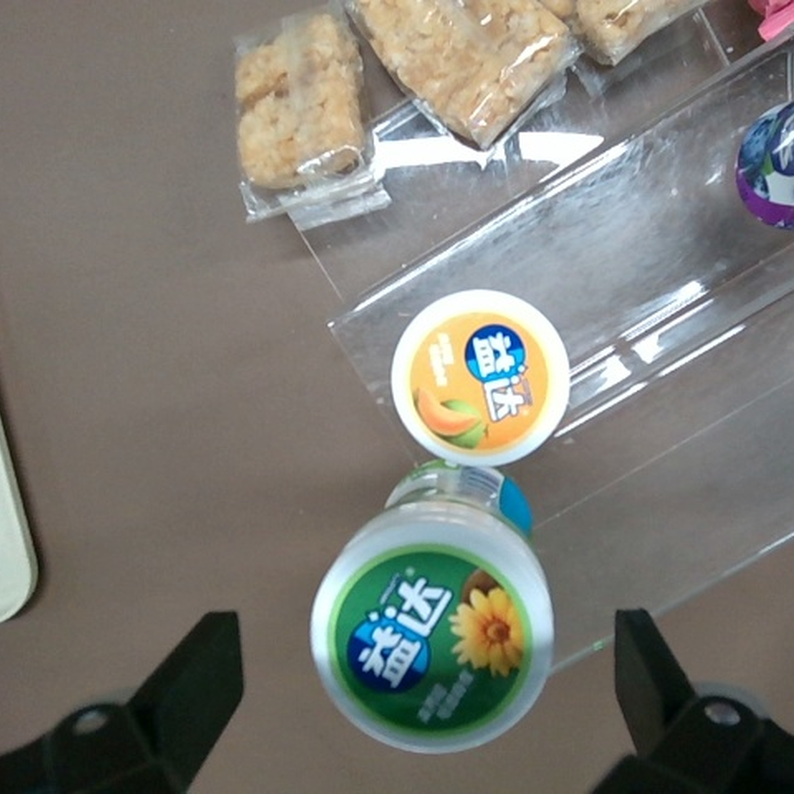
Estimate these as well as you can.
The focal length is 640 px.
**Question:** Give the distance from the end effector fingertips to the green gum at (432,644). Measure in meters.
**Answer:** 0.013 m

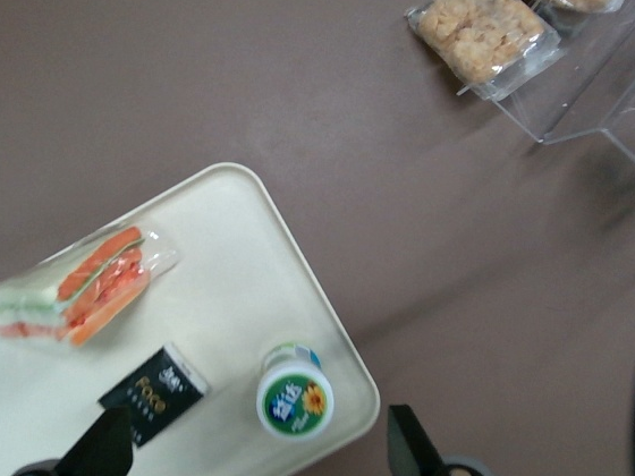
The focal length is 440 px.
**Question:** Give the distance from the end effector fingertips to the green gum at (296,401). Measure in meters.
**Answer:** 0.156 m

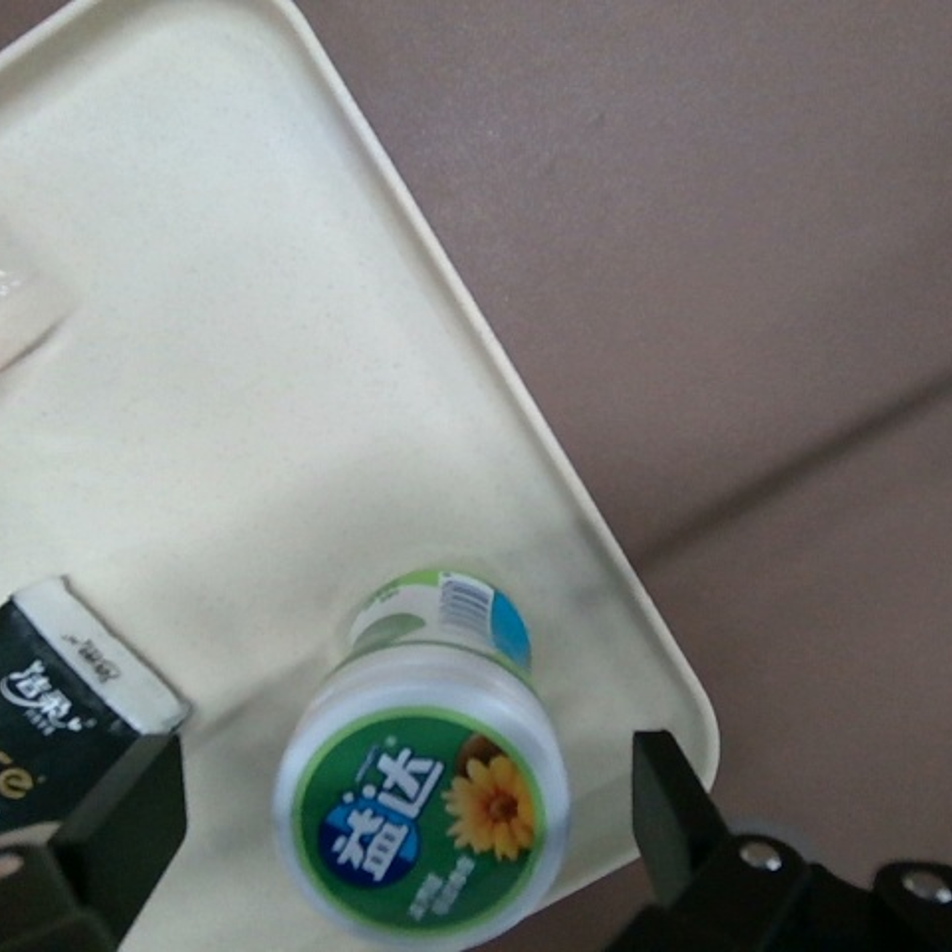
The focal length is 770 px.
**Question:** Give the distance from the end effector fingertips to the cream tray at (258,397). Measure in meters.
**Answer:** 0.101 m

